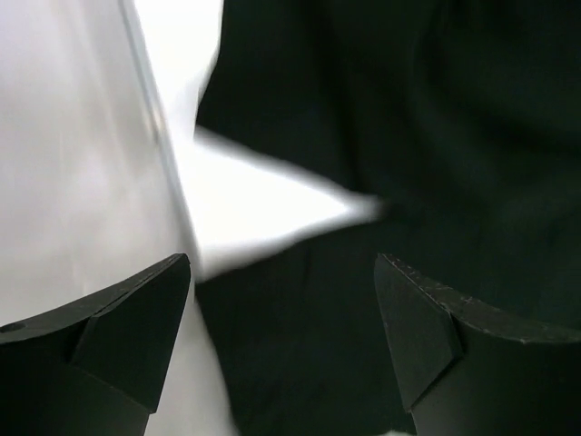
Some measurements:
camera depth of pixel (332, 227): 0.30 metres.
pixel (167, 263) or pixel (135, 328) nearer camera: Pixel (135, 328).
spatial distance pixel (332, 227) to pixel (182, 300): 0.17 metres.
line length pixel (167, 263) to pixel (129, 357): 0.04 metres.
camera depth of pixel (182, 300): 0.15 metres.
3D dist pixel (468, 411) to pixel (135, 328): 0.09 metres.
